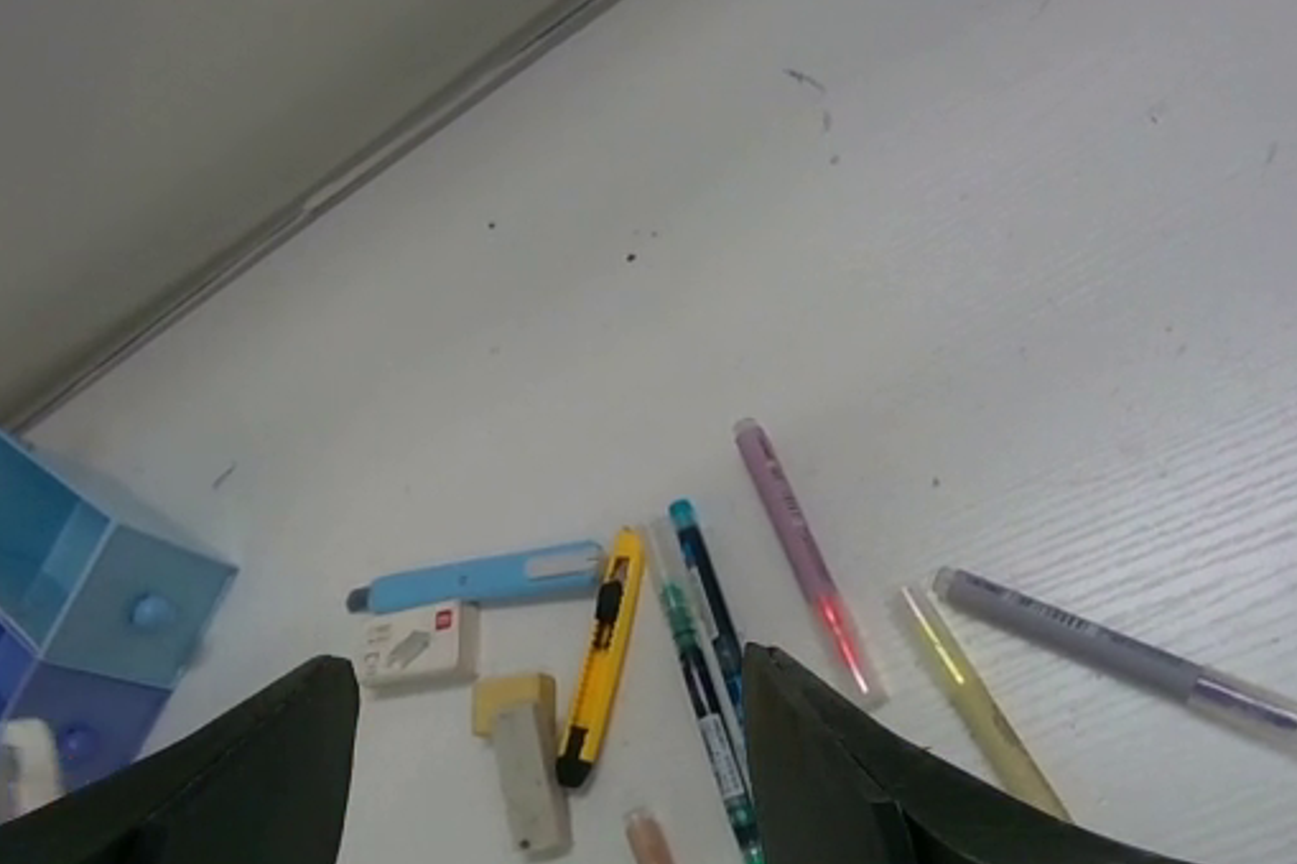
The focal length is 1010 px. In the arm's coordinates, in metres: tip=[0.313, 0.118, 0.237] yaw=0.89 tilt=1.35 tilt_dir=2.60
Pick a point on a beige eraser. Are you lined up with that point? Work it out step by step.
Beige eraser: at (523, 760)
Where the gripper would land if lowered straight down: (924, 847)
Offset right in the image ~ -0.137 m
Offset up in the image ~ 0.041 m
Image right, in the arm's axes = (cos(yaw), sin(yaw)) = (cos(0.89), sin(0.89)) = (0.629, 0.777)
Image up, in the arm's axes = (-sin(yaw), cos(yaw)) = (-0.777, 0.629)
Move = offset right * image right + offset up * image up = -0.137 * (0.629, 0.777) + 0.041 * (-0.777, 0.629) = (-0.118, -0.081) m
Goal = tip + move = (0.313, 0.118) + (-0.118, -0.081) = (0.195, 0.037) m
Distance to move = sqrt((-0.118)**2 + (-0.081)**2) = 0.143 m
Lined up (within 0.02 m)? 0.143 >= 0.02, so no
